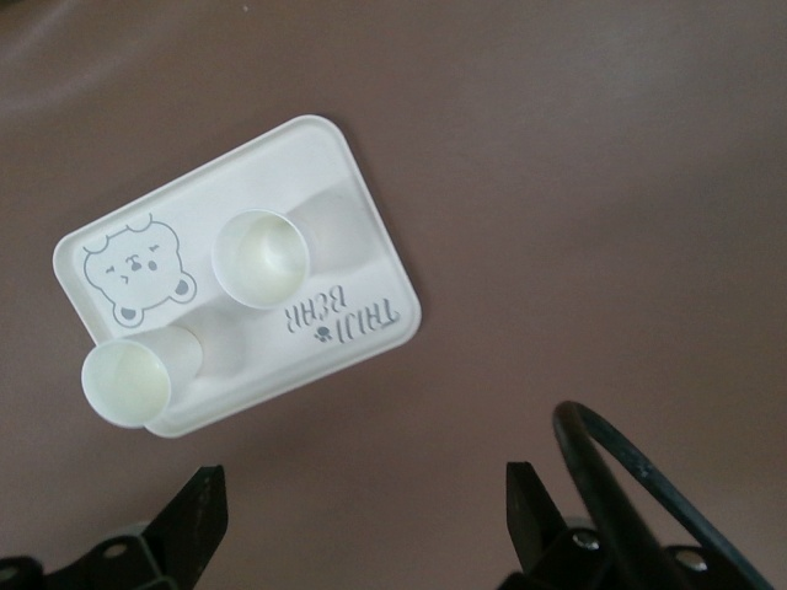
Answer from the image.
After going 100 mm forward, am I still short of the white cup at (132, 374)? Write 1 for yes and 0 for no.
1
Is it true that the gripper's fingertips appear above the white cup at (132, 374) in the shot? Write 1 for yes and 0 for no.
0
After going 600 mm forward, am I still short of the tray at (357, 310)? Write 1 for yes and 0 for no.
0
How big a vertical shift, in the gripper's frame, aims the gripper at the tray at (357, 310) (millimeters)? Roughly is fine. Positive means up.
15
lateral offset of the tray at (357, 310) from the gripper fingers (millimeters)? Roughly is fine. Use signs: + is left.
23
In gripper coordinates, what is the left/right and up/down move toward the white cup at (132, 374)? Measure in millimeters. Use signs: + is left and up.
[209, -32]
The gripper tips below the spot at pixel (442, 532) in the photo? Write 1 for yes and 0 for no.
0
